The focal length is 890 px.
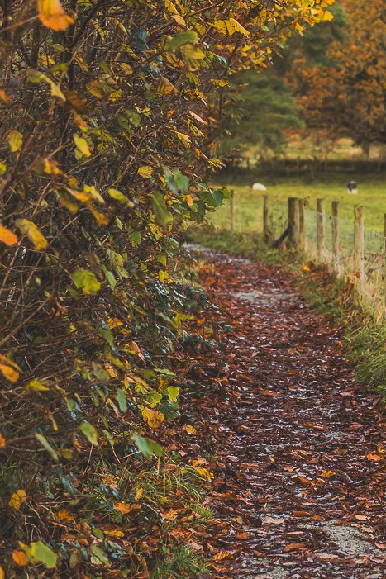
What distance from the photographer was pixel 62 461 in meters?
5.09

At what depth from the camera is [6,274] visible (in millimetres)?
4180

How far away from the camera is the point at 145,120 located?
524 cm

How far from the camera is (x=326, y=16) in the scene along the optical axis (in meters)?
5.22

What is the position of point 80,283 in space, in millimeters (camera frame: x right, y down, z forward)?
(-435, -25, 3519)

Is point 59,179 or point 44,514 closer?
point 59,179

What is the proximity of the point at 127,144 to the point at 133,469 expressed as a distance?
7.68ft

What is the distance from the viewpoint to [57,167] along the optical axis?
3420mm

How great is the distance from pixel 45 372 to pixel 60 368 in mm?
85

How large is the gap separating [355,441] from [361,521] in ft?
5.26

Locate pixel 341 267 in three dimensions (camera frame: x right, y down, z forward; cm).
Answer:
(231, -35, 1379)

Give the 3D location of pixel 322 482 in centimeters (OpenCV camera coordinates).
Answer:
(98, 145, 675)

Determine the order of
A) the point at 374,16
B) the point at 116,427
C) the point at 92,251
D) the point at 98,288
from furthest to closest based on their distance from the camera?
the point at 374,16 > the point at 116,427 > the point at 92,251 > the point at 98,288

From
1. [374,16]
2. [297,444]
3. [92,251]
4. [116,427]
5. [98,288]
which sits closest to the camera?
[98,288]

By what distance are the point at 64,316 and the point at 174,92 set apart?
125 cm

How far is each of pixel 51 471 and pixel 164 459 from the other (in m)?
1.73

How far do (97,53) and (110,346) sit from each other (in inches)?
64.7

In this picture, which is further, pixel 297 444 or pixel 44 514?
pixel 297 444

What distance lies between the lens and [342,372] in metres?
9.54

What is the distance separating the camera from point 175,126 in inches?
228

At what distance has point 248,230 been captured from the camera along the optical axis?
22969 mm

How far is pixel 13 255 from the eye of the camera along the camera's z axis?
13.9 feet

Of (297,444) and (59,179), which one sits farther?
(297,444)
